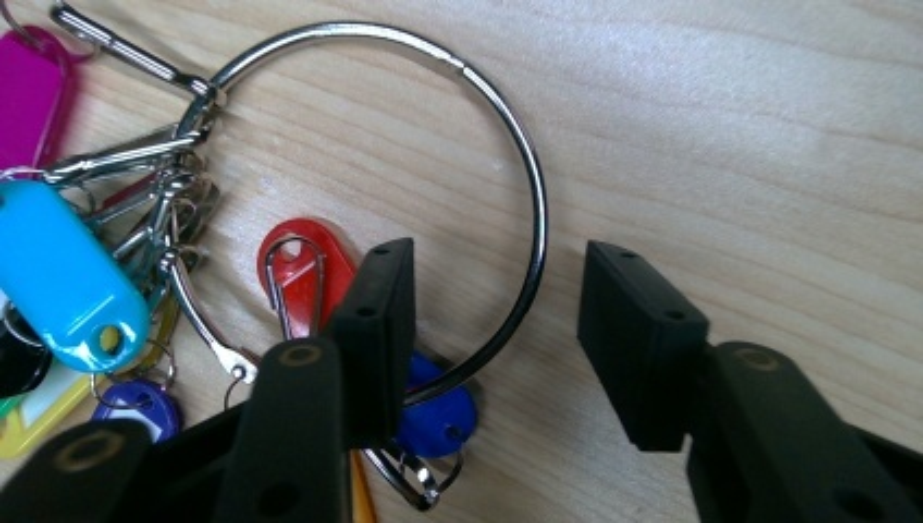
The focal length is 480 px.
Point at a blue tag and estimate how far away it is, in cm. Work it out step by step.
Position in the image: (140, 395)
Edges: (105, 394), (179, 421)
Span in the image = √((179 − 105)² + (421 − 394)²) = 79 px
True span ≈ 2.0 cm
Distance = focal length × true span ÷ span in the image = 480 × 2.0 ÷ 79 = 12.2 cm
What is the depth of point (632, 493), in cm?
11.8
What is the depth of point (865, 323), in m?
0.11
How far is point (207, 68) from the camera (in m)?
0.11
